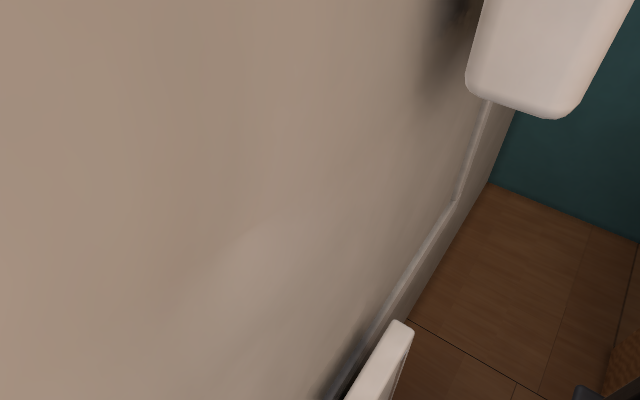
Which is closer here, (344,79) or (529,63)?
(344,79)

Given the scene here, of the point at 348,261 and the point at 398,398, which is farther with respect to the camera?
the point at 398,398

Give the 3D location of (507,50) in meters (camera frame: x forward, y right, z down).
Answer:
(0.477, 0.212, -0.169)

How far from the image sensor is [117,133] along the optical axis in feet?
0.77

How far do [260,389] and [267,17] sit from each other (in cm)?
52.8

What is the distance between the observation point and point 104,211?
0.25 metres

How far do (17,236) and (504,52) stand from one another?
1.600 feet

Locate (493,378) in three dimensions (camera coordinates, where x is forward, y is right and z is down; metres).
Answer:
(1.767, 0.726, 0.747)

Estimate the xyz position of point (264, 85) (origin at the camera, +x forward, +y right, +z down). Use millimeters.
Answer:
(325, -43, -88)

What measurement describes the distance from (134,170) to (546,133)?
225.7cm

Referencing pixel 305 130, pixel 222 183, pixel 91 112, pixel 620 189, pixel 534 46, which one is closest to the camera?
pixel 91 112

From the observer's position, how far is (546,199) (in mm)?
2356

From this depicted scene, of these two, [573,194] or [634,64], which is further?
[573,194]

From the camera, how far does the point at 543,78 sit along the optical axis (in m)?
0.47

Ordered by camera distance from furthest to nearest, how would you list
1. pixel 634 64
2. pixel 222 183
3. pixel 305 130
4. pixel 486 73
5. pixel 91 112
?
pixel 634 64 > pixel 486 73 > pixel 305 130 > pixel 222 183 > pixel 91 112

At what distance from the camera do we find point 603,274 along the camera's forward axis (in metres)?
2.08

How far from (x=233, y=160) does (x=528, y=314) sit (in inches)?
78.79

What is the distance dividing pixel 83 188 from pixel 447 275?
6.733 feet

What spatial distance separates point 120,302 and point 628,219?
8.281 ft

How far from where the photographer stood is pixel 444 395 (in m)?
1.73

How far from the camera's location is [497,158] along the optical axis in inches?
93.31

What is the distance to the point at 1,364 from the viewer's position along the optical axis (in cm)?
23.4

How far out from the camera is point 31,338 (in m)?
0.24
